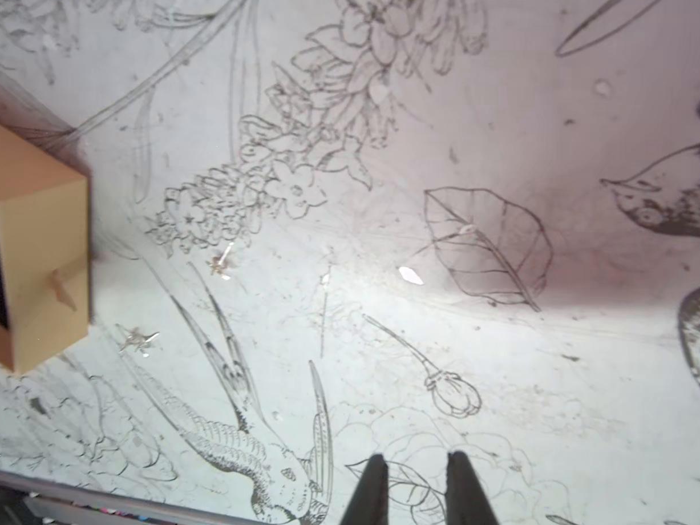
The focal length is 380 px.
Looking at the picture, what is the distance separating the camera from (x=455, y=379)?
0.142 m

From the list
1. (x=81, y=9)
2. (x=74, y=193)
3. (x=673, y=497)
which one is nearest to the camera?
(x=673, y=497)

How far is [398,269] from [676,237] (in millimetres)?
83

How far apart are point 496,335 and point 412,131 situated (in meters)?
0.069

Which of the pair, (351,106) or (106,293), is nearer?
(351,106)

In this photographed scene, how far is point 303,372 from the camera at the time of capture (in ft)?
0.573

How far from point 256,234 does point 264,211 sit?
1.1cm

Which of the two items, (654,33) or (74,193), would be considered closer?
(654,33)

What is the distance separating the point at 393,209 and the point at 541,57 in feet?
0.190

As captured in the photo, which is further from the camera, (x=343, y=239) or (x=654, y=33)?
(x=343, y=239)

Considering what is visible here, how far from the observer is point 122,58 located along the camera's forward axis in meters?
0.146

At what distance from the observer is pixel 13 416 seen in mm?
313

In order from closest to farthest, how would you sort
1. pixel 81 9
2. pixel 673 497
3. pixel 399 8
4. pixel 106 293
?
pixel 399 8, pixel 673 497, pixel 81 9, pixel 106 293

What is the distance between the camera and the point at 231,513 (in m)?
0.253

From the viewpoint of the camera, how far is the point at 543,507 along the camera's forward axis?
14.9cm

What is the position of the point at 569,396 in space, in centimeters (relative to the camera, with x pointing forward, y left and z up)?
(12.4, -7.7, -4.4)

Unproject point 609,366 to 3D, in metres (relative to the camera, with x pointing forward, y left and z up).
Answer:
(0.114, -0.085, -0.032)

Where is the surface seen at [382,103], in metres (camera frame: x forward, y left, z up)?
(0.113, -0.010, 0.044)

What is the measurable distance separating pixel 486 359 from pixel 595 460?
5.5 centimetres

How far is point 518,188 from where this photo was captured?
10.5cm

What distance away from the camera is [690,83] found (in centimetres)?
7.8

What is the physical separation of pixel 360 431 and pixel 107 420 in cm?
17.3

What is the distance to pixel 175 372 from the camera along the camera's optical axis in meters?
0.213
